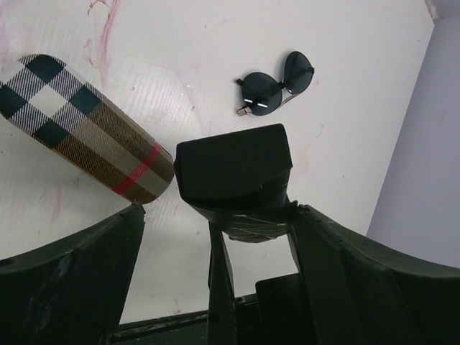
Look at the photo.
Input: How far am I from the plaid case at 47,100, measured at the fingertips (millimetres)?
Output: 158
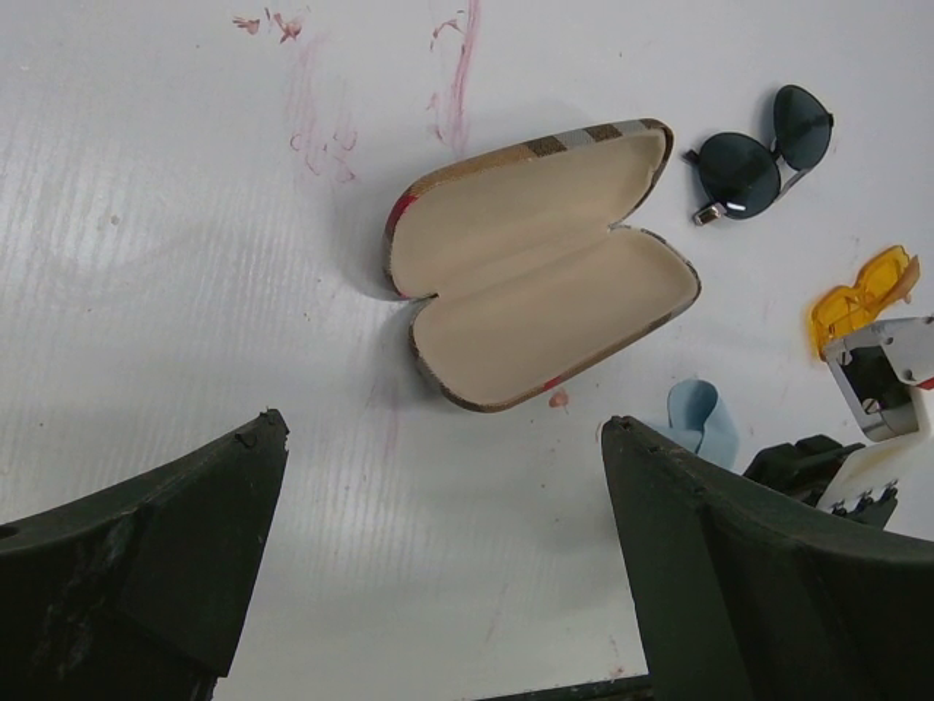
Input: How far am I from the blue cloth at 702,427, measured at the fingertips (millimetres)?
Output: 267
